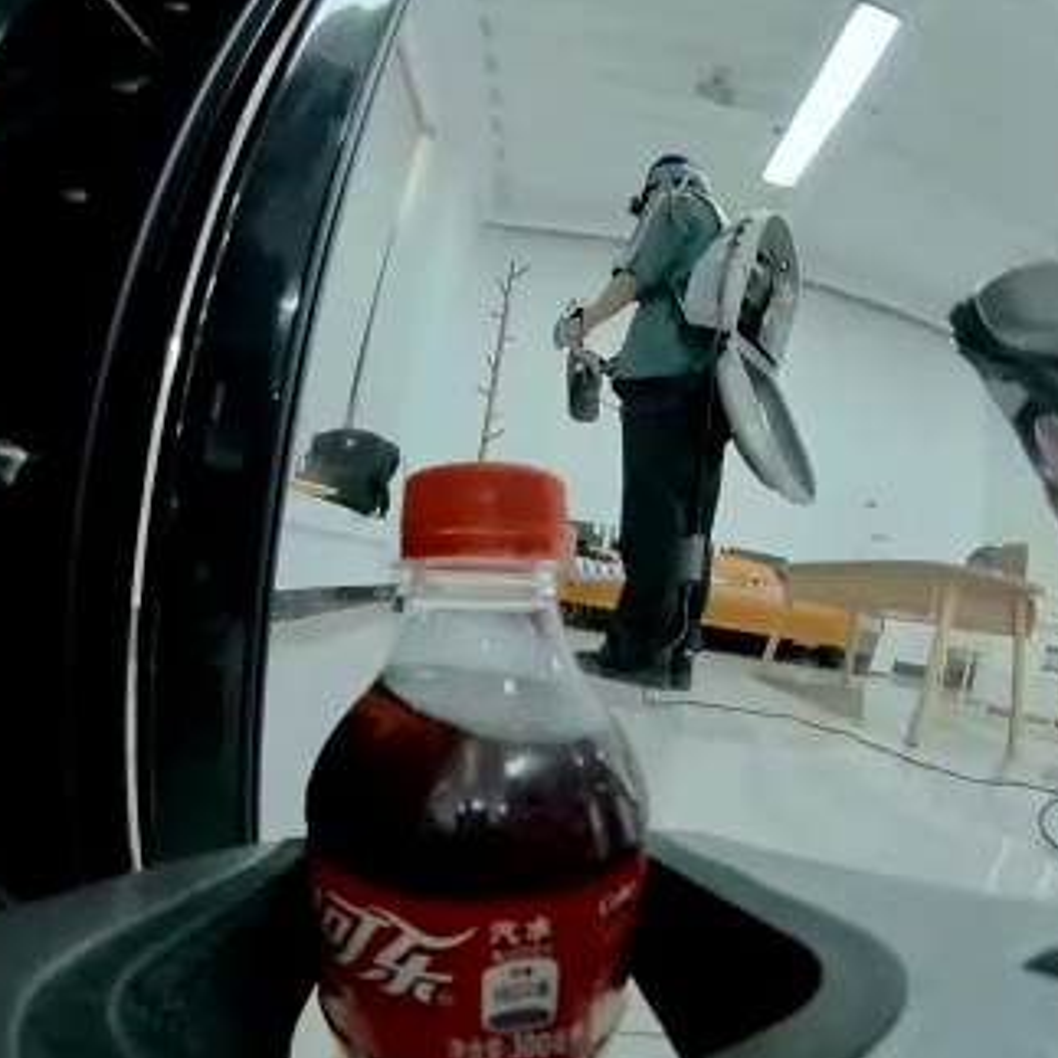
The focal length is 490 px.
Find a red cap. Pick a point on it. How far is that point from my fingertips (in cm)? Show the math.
Where the fingertips would meet: at (507, 830), depth ≈ 11.0 cm
Red cap: at (483, 509), depth ≈ 7.4 cm
Ahead = object depth - fingertip depth = 7.4 - 11.0 = -3.6 cm
Right of the fingertips ≈ -0.7 cm
Down from the fingertips ≈ -6.8 cm
Total distance = √(ahead² + right² + down²) = √((-3.6)² + (-0.7)² + (-6.8)²) = 7.7 cm
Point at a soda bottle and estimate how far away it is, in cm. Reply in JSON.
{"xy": [473, 807], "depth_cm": 6.4}
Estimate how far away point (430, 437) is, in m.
2.71
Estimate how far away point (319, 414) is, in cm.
188.2
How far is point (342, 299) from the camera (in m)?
1.81
